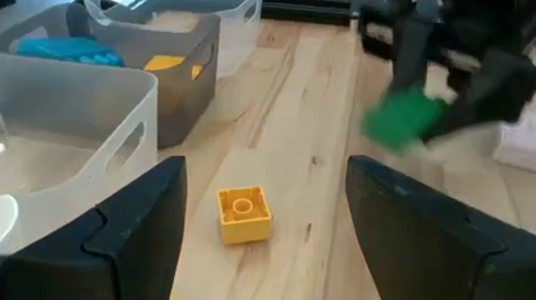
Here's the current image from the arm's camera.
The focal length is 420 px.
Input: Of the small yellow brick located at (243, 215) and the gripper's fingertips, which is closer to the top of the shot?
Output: the gripper's fingertips
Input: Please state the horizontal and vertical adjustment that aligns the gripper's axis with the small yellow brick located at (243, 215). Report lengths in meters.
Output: 0.005 to the left and 0.106 down
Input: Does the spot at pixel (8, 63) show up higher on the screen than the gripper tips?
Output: yes
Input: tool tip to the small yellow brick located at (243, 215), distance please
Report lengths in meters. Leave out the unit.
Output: 0.170
